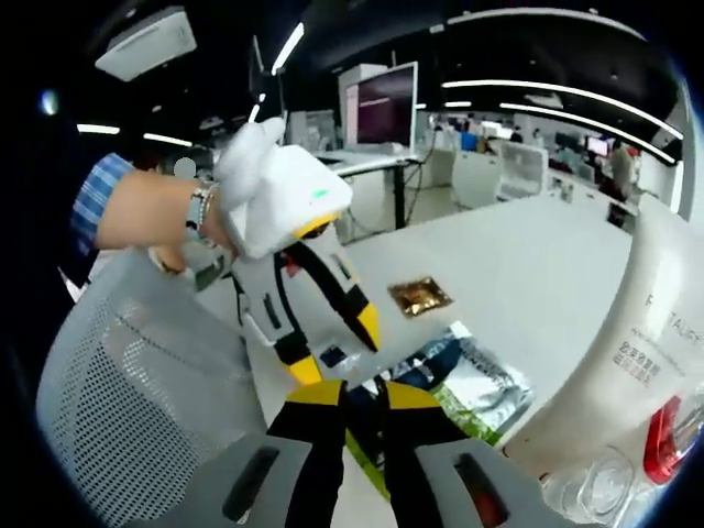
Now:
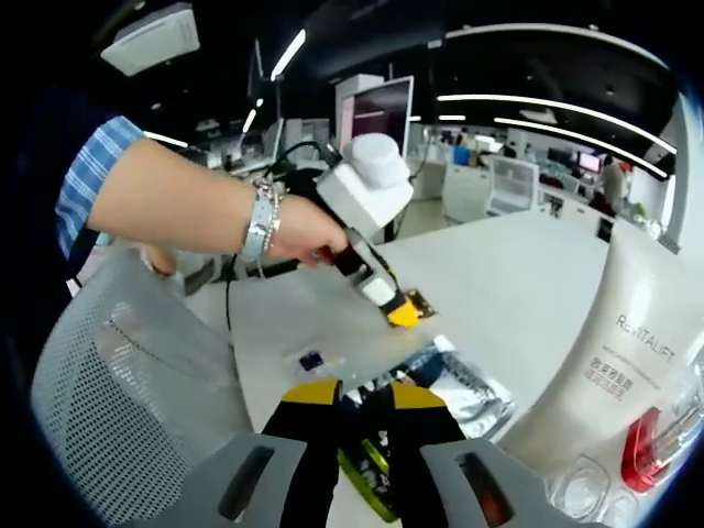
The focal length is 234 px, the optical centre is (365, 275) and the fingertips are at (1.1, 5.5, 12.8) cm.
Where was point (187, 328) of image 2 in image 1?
[199, 323]
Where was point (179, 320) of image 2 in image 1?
[191, 316]
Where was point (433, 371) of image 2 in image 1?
[451, 358]
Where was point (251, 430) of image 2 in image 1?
[264, 422]
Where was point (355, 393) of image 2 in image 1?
[371, 383]
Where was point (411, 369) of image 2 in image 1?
[428, 357]
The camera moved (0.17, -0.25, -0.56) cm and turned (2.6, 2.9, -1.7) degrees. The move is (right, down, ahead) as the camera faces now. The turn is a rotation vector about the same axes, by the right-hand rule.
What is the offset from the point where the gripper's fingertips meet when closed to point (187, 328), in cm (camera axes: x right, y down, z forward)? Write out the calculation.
Match in image 1: (199, 323)
Lens distortion: too large to triangulate
Depth by eye ≈ 19.4 cm
Right of the camera ≈ -19.3 cm
Down from the camera ≈ 5.7 cm
Offset = (right, down, depth) − fingertips = (-19.3, 5.7, 19.4) − (1.1, 5.5, 12.8) = (-20.4, 0.2, 6.6) cm
If I closed now, would that point be between the fingertips? no
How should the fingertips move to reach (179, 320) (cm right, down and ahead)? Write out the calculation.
Match in image 1: (191, 316)
Lens distortion: too large to triangulate
Depth by eye ≈ 18.6 cm
Right of the camera ≈ -19.7 cm
Down from the camera ≈ 4.8 cm
Offset = (right, down, depth) − fingertips = (-19.7, 4.8, 18.6) − (1.1, 5.5, 12.8) = (-20.8, -0.7, 5.8) cm
If I closed now, would that point be between the fingertips? no
